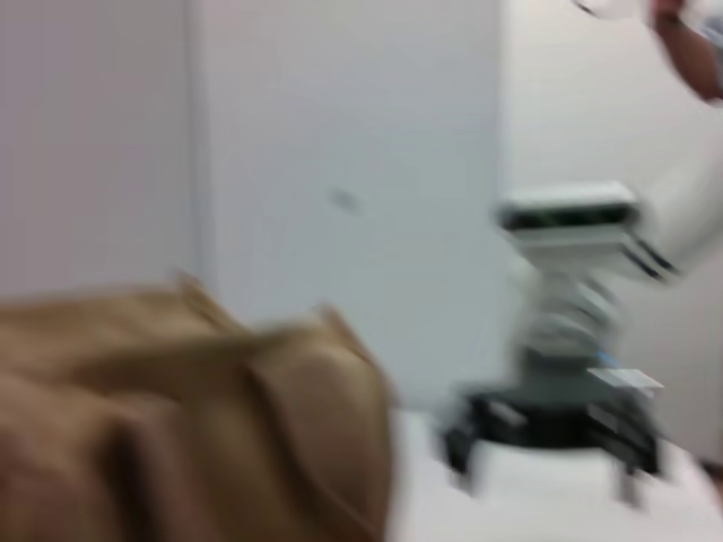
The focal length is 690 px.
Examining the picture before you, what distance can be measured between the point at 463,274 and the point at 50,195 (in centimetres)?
49.2

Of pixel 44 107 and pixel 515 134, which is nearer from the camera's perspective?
pixel 44 107

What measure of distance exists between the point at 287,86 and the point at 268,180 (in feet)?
0.403

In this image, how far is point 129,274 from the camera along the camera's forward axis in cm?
84.4

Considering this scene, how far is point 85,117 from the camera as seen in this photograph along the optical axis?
29.72 inches

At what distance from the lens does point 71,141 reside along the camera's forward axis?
73.6 centimetres

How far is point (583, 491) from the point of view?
627mm

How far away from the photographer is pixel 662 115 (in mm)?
1688

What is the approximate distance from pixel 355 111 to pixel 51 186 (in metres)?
0.375

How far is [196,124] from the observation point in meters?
0.922

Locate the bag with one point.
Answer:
(193, 429)

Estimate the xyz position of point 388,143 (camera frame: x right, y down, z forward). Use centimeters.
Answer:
(4.4, -16.7, 88.1)

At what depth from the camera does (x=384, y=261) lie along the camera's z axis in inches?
35.55

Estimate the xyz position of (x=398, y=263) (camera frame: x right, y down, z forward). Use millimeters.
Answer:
(58, -14, 900)

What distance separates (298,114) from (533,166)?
1015 millimetres

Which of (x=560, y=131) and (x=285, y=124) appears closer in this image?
(x=285, y=124)

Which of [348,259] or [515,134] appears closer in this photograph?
[348,259]

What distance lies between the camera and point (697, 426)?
185.5cm
